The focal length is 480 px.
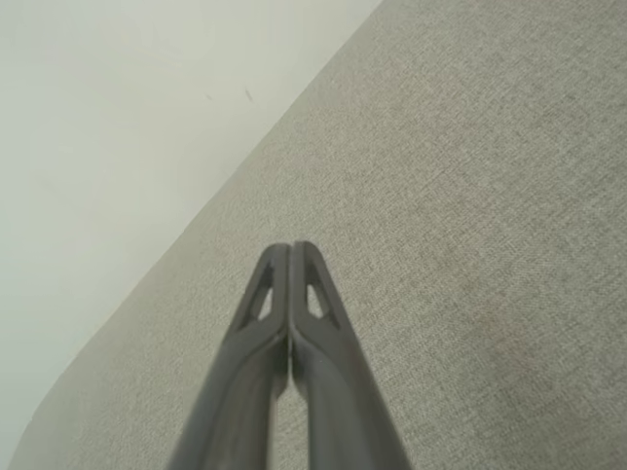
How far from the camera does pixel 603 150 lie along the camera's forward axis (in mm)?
178

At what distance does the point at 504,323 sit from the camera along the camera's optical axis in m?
0.17

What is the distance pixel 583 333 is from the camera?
0.15 metres

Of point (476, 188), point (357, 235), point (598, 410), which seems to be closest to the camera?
point (598, 410)

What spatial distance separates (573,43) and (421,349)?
15.5cm

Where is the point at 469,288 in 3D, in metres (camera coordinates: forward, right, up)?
(0.190, 0.062, -0.022)

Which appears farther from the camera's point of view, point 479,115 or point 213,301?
point 213,301

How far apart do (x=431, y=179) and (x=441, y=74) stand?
0.09 metres

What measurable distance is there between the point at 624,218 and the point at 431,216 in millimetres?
84

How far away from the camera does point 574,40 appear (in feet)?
0.72

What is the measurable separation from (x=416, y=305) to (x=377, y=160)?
12.0cm

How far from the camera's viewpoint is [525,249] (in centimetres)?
18.1

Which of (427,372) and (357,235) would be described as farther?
(357,235)

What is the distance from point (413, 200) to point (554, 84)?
0.08 metres

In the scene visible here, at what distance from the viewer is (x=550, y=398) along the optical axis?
0.15 metres

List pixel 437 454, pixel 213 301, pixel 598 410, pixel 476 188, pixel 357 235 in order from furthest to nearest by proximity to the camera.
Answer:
pixel 213 301 → pixel 357 235 → pixel 476 188 → pixel 437 454 → pixel 598 410

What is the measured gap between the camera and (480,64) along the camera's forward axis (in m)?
0.27

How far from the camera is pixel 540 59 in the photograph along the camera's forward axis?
0.23 m

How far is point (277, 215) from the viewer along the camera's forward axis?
1.201ft

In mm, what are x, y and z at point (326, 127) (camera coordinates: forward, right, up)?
(389, 10, 86)

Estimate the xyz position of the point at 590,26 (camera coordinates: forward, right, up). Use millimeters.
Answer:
(214, 124, 93)

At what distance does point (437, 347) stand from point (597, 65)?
0.445ft
